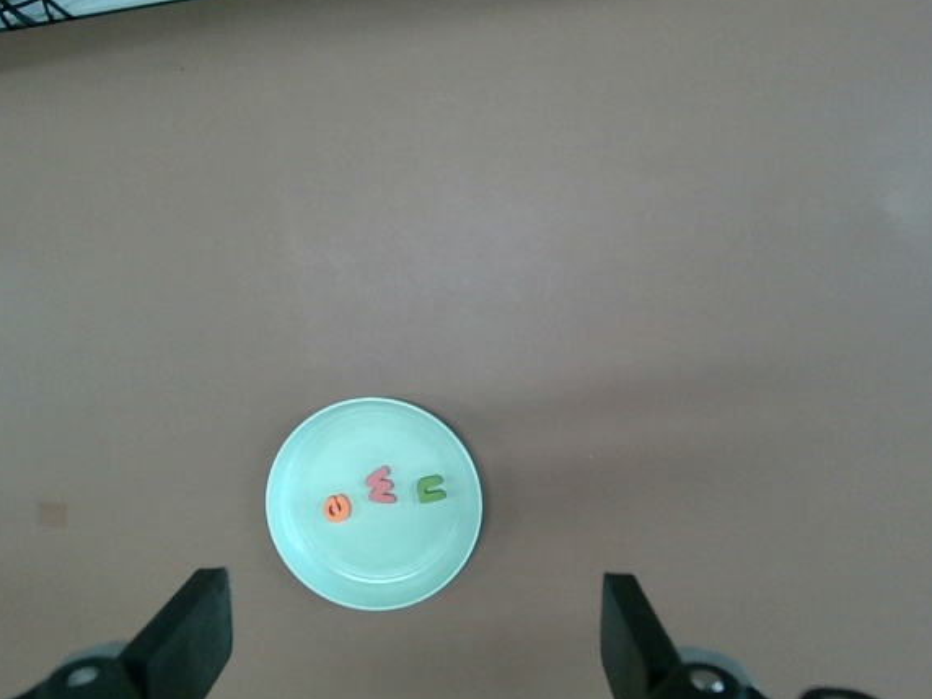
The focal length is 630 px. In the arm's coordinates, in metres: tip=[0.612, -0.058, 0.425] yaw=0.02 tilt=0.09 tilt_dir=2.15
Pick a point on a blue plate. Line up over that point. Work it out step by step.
Blue plate: pixel (373, 491)
Where the gripper would land: (470, 402)
Error right in the picture ≈ -0.092 m
Error up in the picture ≈ -0.082 m
Picture right, in the arm's axes = (cos(yaw), sin(yaw)) = (cos(0.02), sin(0.02)) = (1.000, 0.020)
Picture up, in the arm's axes = (-sin(yaw), cos(yaw)) = (-0.020, 1.000)
Move = error right × picture right + error up × picture up = -0.092 × (1.000, 0.020) + (-0.082) × (-0.020, 1.000) = (-0.090, -0.084) m
New position = tip + move = (0.612, -0.058) + (-0.090, -0.084) = (0.522, -0.142) m
Distance to move = √((-0.090)² + (-0.084)²) = 0.123 m
Lined up before moving (within 0.02 m)? 0.123 ≥ 0.02, so no
